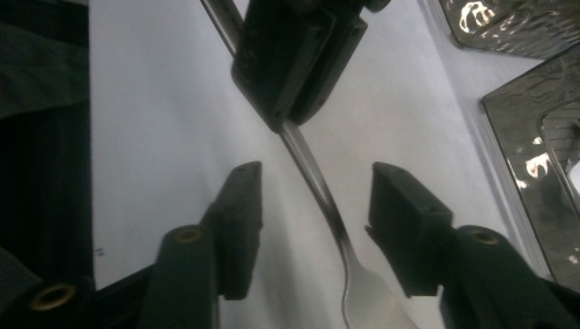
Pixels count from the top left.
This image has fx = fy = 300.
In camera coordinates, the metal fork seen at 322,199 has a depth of 0.10 m.
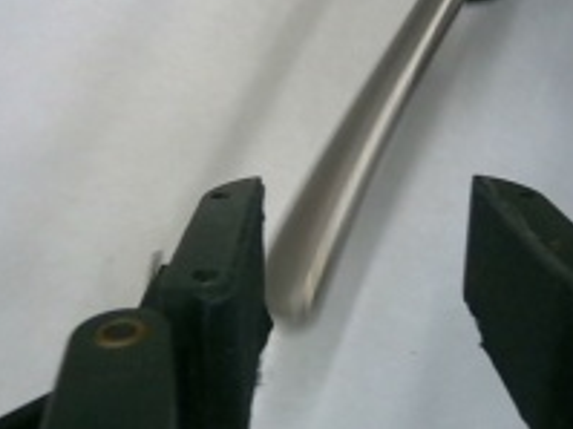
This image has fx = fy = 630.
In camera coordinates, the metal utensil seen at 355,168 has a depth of 0.14 m.
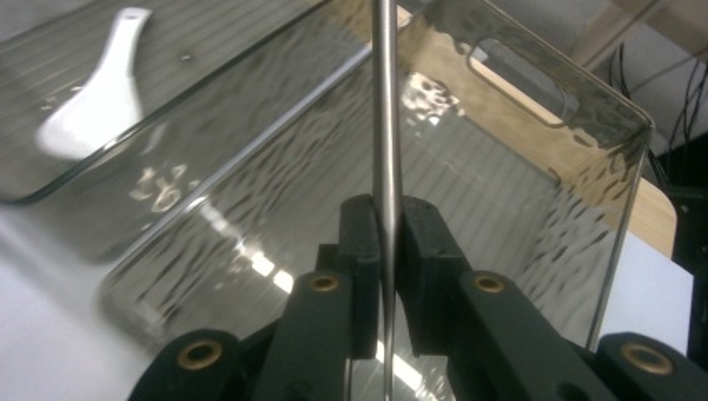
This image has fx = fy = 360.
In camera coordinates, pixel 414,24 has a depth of 0.23 m.
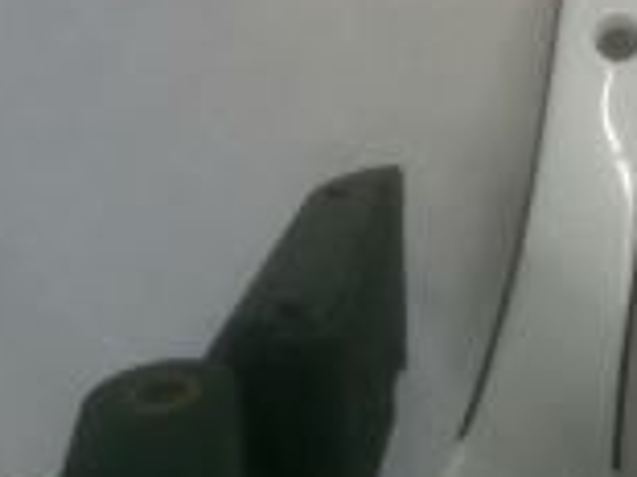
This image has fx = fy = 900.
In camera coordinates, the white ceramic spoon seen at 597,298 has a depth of 0.09 m.
